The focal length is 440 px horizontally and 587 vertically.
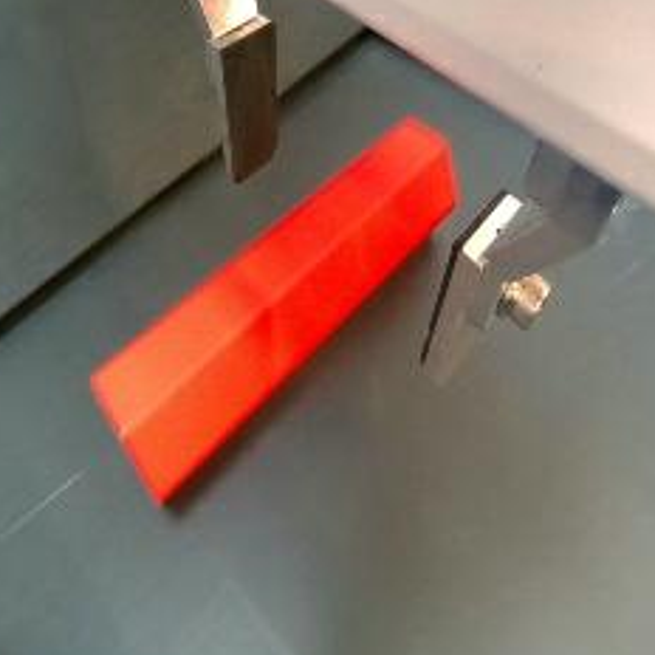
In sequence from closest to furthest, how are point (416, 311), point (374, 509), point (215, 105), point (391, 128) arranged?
1. point (374, 509)
2. point (416, 311)
3. point (215, 105)
4. point (391, 128)

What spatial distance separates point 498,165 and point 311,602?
0.19 m

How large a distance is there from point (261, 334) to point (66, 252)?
11.2cm

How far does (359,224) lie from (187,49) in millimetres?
134

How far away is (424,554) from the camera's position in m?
0.14

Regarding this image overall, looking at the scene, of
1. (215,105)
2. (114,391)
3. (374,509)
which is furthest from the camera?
(215,105)

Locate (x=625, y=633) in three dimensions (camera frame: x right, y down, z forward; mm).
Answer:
(87, 67, 131)

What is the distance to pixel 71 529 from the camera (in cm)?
14.5

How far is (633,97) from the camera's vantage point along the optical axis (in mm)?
58

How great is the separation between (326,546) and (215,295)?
2.83 inches

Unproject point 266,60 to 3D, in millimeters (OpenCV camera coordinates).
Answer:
(-18, -58, 127)

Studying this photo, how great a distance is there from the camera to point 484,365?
0.583 feet

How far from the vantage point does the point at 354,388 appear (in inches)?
6.81

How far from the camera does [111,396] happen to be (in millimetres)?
128

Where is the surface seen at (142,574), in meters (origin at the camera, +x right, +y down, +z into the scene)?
(-0.060, 0.060, 0.138)

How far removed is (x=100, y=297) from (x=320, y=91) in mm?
163

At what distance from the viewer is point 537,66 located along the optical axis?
64 mm

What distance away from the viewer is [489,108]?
268 mm

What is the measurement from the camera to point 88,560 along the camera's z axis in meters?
0.14

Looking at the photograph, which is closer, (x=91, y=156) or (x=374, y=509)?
(x=374, y=509)

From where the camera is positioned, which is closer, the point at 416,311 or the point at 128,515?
the point at 128,515

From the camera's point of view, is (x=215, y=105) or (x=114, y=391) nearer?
(x=114, y=391)

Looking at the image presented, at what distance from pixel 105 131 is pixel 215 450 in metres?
0.13
